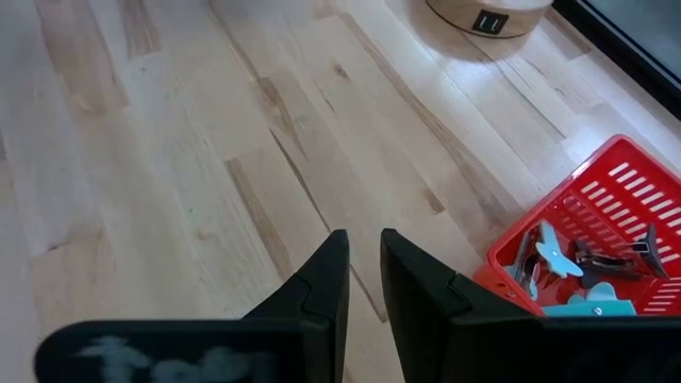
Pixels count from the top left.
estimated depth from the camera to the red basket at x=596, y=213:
26.8 cm
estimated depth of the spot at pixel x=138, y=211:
23.6 cm
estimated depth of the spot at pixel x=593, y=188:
26.5 cm
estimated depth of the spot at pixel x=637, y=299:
24.2 cm
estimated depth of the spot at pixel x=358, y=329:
21.8 cm
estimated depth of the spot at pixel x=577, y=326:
3.6 cm
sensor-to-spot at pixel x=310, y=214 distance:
24.9 cm
